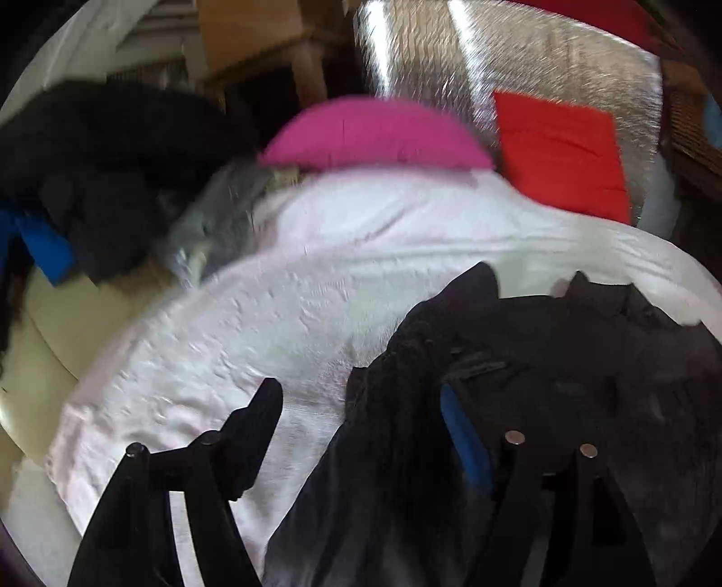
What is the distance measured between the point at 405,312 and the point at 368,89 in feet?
2.603

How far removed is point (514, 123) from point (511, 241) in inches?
18.64

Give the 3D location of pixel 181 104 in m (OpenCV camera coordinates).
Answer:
(-0.339, -0.391, 0.334)

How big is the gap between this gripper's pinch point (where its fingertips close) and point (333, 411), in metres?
0.095

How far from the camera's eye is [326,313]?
31.2 centimetres

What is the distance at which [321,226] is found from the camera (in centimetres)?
46.3

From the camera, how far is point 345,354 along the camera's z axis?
25.9 centimetres

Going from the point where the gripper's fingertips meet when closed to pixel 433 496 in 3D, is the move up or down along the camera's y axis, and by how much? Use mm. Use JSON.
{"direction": "down", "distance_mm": 57}

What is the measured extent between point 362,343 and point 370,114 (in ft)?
1.291

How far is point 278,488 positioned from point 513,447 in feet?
0.555

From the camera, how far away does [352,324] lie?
11.43 inches

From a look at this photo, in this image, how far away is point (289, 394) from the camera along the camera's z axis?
0.761 feet

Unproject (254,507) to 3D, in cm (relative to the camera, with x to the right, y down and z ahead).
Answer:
(-7.6, 14.5, 15.3)

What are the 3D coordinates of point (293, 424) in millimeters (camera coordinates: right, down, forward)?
(-53, 94, 208)

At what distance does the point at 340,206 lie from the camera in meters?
0.454

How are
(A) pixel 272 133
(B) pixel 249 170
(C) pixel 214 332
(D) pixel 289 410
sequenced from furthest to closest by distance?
(A) pixel 272 133 > (B) pixel 249 170 > (C) pixel 214 332 > (D) pixel 289 410

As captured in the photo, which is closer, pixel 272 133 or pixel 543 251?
pixel 543 251

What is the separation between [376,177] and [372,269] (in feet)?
0.635

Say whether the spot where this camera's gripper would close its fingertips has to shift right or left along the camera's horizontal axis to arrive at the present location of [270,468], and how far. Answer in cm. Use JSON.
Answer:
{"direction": "left", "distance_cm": 6.7}

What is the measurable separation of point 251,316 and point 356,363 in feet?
0.522

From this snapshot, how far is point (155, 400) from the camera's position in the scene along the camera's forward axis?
247mm

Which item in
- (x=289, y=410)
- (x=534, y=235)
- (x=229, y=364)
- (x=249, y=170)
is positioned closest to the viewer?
(x=289, y=410)

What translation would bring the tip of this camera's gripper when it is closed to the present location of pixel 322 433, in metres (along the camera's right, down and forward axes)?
(-0.027, 0.060, 0.065)

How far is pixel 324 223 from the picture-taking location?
46.2 centimetres

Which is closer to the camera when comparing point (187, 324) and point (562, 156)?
point (187, 324)

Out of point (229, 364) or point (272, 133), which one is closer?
point (229, 364)

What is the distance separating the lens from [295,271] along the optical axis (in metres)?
0.397
